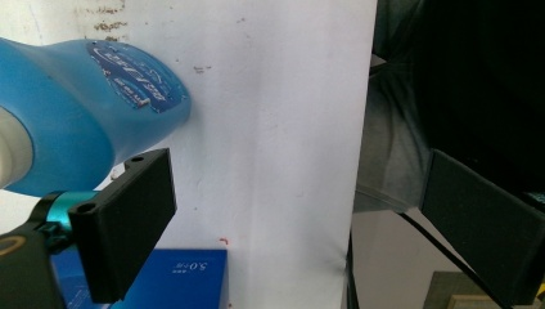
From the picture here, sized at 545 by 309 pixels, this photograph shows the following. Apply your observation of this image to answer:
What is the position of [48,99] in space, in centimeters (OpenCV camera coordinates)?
(-8.7, -2.1, 10.7)

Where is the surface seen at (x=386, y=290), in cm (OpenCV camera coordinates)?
(50.4, 60.1, 123.0)

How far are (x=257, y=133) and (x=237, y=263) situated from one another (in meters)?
0.161

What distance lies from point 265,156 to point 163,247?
16.0 cm

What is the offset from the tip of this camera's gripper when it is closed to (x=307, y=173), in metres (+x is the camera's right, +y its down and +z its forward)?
(0.028, 0.012, 0.188)

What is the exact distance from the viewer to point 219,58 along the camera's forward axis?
261mm

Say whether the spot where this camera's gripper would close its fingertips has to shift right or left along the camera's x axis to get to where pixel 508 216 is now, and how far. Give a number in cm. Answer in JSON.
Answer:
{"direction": "right", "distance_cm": 4.8}

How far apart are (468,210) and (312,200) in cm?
23.5

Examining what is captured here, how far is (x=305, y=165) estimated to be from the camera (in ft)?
0.980

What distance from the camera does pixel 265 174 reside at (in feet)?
0.983

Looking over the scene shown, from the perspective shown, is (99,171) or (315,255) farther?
(315,255)

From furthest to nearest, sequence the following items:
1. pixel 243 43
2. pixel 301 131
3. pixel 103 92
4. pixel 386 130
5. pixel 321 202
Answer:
pixel 386 130 > pixel 321 202 > pixel 301 131 > pixel 243 43 > pixel 103 92

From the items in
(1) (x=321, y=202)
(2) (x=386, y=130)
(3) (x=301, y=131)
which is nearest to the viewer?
(3) (x=301, y=131)

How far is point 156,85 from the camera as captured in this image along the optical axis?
0.674 ft

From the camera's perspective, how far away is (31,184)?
109 millimetres

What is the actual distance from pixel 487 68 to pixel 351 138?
0.157 metres

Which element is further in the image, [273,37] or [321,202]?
[321,202]

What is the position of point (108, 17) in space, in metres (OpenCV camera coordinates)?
(-0.146, -0.122, 0.245)

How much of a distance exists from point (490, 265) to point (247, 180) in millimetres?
243

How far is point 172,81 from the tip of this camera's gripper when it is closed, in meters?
0.173

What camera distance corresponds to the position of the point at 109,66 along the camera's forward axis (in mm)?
170

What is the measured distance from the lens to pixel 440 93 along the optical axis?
353mm

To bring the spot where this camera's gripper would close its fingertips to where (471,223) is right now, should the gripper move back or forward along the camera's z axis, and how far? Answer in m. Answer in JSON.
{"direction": "back", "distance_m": 0.035}

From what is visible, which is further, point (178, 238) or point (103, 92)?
point (178, 238)

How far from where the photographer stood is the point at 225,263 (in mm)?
306

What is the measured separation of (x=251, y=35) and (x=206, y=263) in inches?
9.39

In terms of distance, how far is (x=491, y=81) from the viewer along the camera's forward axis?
0.938ft
